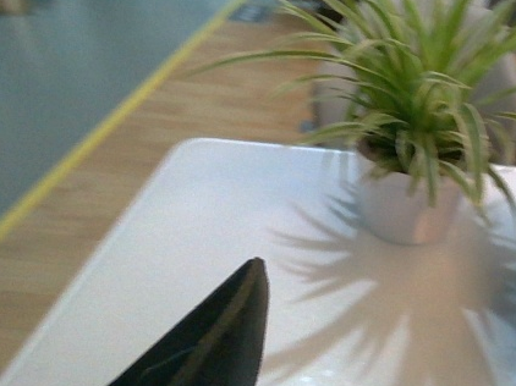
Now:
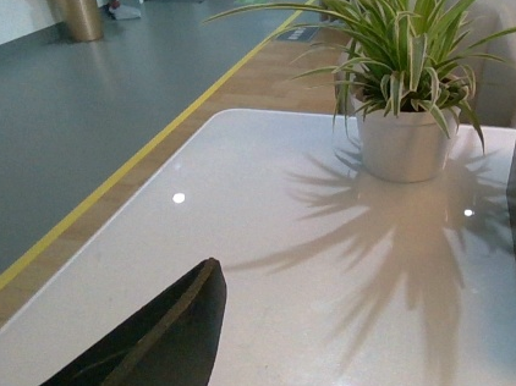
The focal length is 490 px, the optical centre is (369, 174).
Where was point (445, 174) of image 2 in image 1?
[455, 231]
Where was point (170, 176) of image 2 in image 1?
[131, 238]
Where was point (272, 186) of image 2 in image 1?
[257, 251]
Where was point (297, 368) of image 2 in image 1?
out of view
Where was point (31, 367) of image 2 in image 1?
out of view
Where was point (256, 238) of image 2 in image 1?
hidden
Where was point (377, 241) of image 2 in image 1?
[391, 331]
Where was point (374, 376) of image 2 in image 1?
out of view
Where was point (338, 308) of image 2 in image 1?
out of view
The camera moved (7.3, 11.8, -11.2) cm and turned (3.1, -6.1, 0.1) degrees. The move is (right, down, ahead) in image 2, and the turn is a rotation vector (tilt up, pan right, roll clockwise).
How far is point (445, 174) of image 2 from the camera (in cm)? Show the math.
Match in image 1: (455, 231)
Lens distortion: small
With the camera's turn undone = (455, 231) rotated by (-3.1, 6.1, -0.1) degrees = (511, 260)
Parallax in y = 260 - 174 = 86 px
Pixels from centre = 260 - 174 = 86 px
Depth = (focal length * move down - pixels from centre * move ahead) / parallax = (490 * 11.8 - 86 * (-11.2)) / 86 = (5782 - (-963.2)) / 86 = 6745.2 / 86 = 78.4 cm
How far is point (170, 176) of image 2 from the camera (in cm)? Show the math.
Match in image 1: (131, 238)
Lens distortion: small
With the camera's turn undone = (131, 238) rotated by (-3.1, 6.1, -0.1) degrees = (191, 262)
Parallax in y = 262 - 176 = 86 px
Pixels from centre = 262 - 174 = 88 px
Depth = (focal length * move down - pixels from centre * move ahead) / parallax = (490 * 11.8 - 88 * (-11.2)) / 86 = (5782 - (-985.6)) / 86 = 6767.6 / 86 = 78.7 cm
